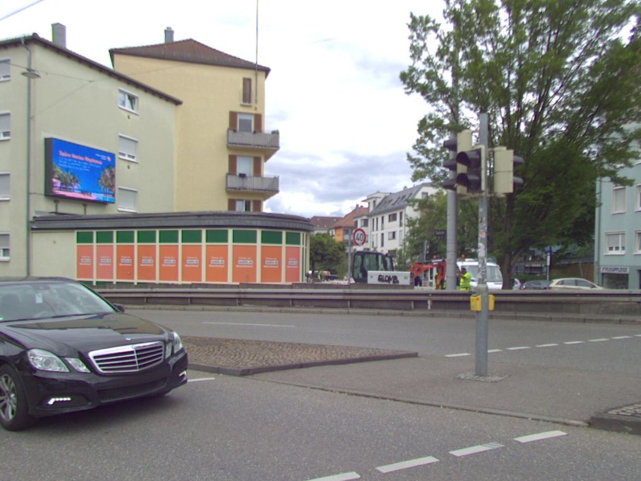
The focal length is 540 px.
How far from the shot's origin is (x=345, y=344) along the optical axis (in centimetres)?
1048

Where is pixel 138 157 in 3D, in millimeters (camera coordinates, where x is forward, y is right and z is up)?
(32512, -10943, 4802)

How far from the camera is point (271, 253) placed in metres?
22.3

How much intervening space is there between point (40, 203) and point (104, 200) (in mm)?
3644

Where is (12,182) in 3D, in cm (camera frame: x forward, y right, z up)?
(2647, -1506, 270)

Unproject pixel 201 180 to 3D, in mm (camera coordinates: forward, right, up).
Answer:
(36123, -7924, 3865)

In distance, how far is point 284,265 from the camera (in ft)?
74.3

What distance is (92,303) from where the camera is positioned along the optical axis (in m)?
7.11

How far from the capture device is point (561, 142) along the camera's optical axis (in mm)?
14566

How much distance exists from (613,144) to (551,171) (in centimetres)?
260

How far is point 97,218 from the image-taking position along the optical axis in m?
24.4

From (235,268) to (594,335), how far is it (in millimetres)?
14092

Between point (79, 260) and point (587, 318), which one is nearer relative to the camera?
point (587, 318)

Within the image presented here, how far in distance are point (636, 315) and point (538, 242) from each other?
331cm

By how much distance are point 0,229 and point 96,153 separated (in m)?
5.97

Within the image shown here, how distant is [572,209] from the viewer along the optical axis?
15.2m

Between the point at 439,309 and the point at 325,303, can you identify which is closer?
the point at 439,309

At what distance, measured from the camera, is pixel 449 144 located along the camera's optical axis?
7.34 metres

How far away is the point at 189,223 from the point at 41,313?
52.7 ft

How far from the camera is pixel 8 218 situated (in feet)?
86.8

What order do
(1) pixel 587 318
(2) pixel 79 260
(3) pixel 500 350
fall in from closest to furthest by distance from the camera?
1. (3) pixel 500 350
2. (1) pixel 587 318
3. (2) pixel 79 260

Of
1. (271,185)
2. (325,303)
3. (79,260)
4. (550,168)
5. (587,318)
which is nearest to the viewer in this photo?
(587,318)

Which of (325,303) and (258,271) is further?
(258,271)
